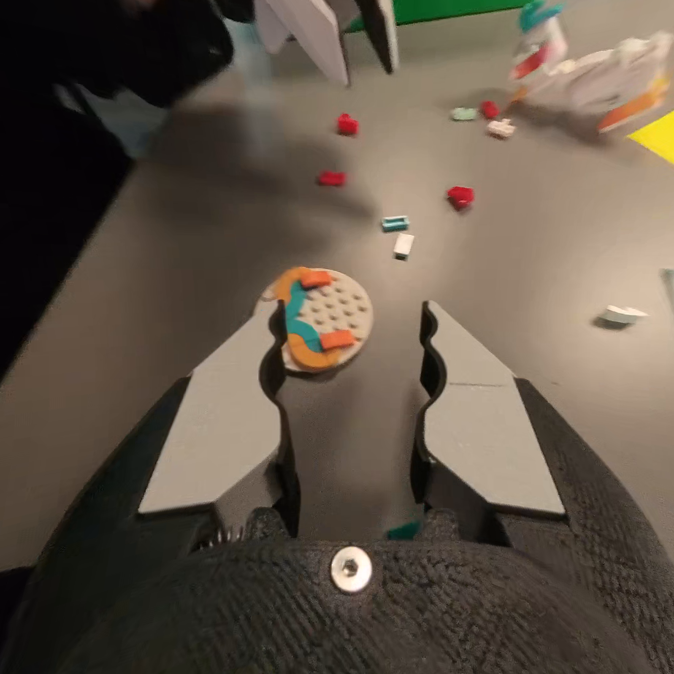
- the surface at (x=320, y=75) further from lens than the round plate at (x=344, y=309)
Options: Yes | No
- Yes
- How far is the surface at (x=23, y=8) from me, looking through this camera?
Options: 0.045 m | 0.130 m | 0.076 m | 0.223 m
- 0.223 m
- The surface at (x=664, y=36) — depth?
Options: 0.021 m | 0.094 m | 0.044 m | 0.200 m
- 0.200 m
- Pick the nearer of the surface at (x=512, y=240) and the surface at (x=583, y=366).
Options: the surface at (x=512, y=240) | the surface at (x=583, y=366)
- the surface at (x=583, y=366)
